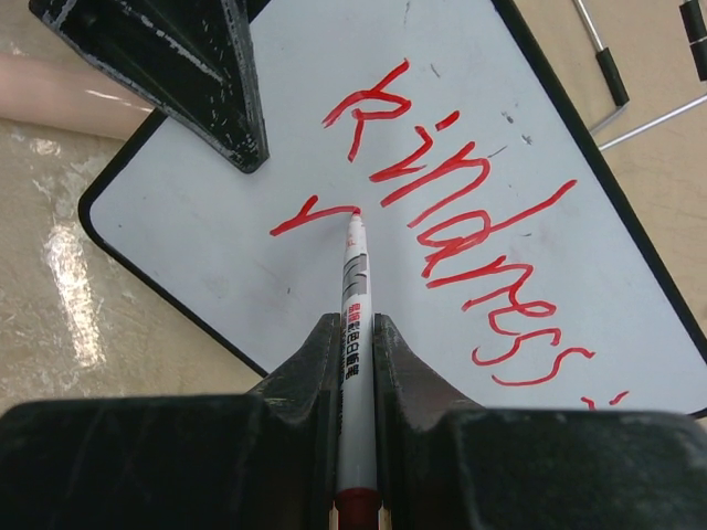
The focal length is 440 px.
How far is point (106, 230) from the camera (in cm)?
20.8
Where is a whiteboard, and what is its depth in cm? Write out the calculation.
Location: (598, 320)
Opposite edges: (90, 190), (629, 207)
Span in the image = sqrt((629 - 90)**2 + (207 - 190)**2) = 539 px
True span ~ 23.4 cm
Depth = focal length * true span / span in the image = 440 * 23.4 / 539 = 19.1 cm
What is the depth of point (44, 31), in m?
0.24
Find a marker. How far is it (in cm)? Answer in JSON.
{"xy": [357, 499], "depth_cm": 8.6}
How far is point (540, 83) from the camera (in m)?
0.15
